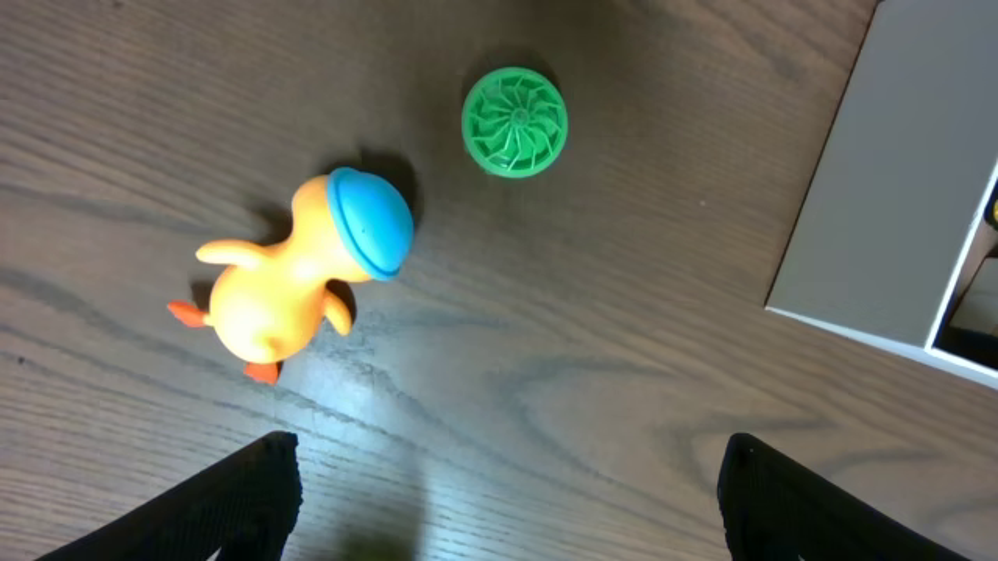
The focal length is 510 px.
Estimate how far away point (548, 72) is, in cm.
26.5
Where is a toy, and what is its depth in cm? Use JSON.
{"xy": [348, 242], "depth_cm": 21.2}
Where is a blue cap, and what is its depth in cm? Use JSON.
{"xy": [371, 217], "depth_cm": 21.6}
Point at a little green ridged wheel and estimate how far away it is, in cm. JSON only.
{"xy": [515, 119], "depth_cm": 23.8}
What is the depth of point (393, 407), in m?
0.276
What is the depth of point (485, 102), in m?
0.237
